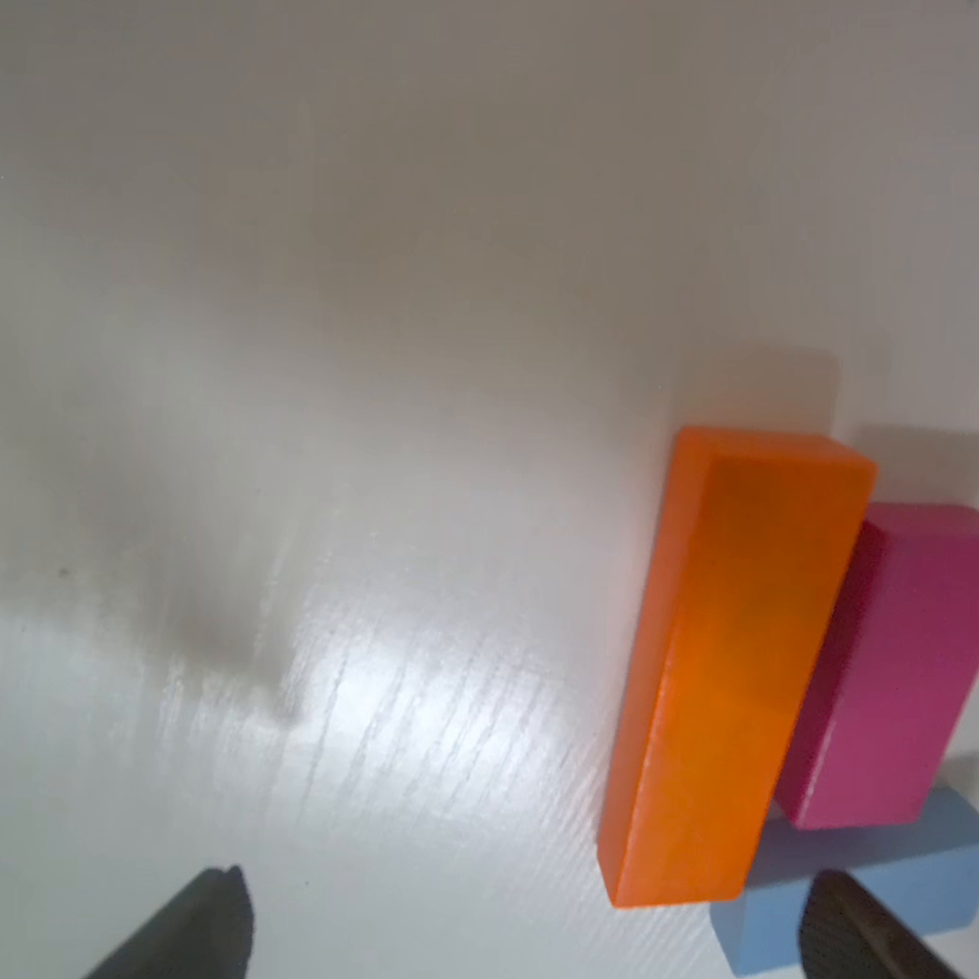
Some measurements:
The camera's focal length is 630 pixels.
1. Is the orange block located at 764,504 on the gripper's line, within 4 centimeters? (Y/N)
N
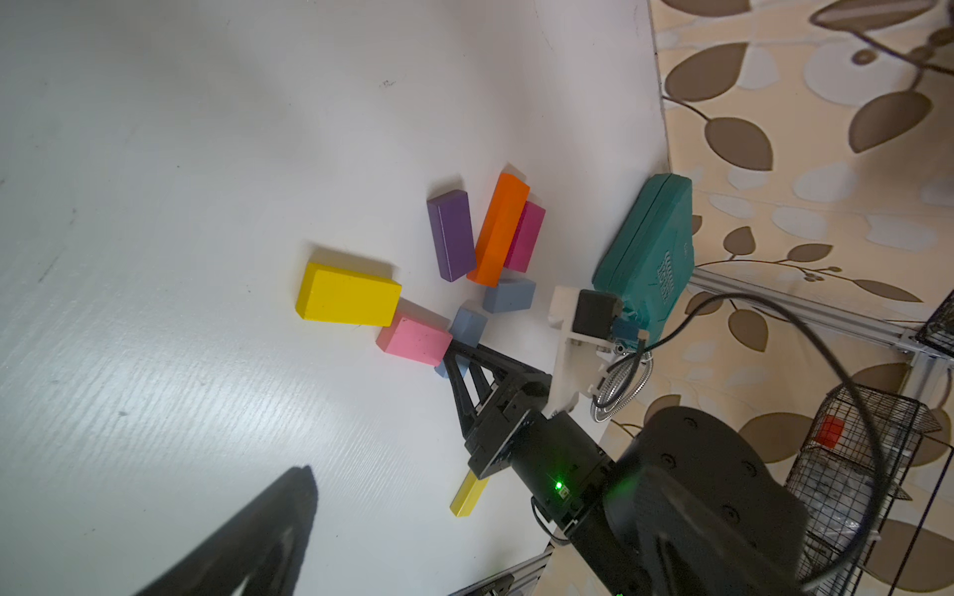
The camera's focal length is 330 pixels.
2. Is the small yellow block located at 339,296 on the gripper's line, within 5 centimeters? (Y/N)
N
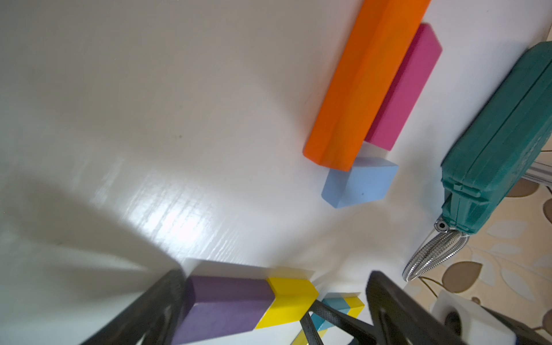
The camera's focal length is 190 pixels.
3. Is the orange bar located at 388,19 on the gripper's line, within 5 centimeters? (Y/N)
N
